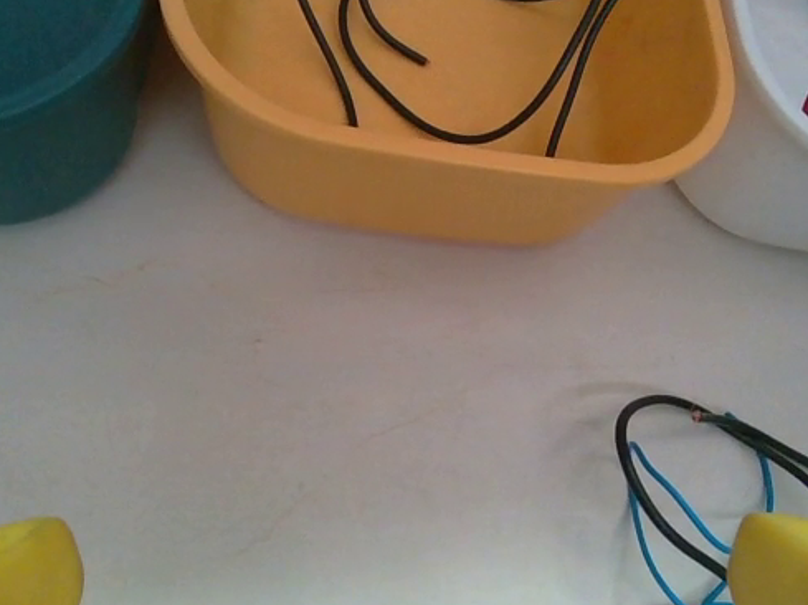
If the camera wanted to lean toward the teal bin near (12,20), which way would it lean, right or left?
Answer: left
Turning the camera which way, right or left, would succeed in moving the teal bin near (12,20) toward the centre of the frame?
Answer: left
